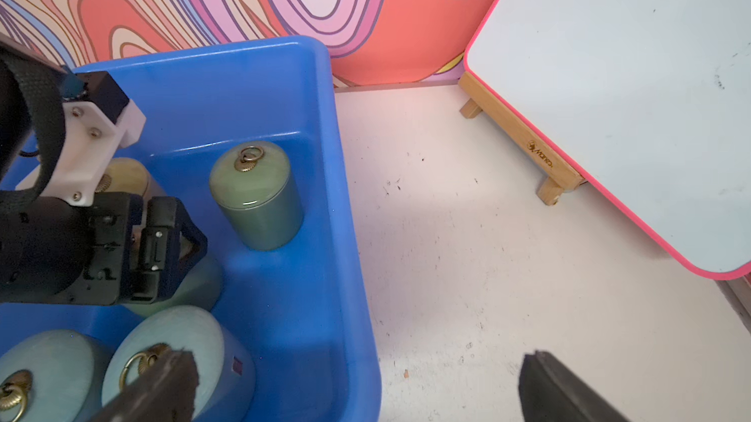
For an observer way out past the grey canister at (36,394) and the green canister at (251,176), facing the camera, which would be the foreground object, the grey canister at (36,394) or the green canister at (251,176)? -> The green canister.
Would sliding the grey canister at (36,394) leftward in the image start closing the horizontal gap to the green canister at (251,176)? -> No.
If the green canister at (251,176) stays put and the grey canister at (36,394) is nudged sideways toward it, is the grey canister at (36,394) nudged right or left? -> Right.
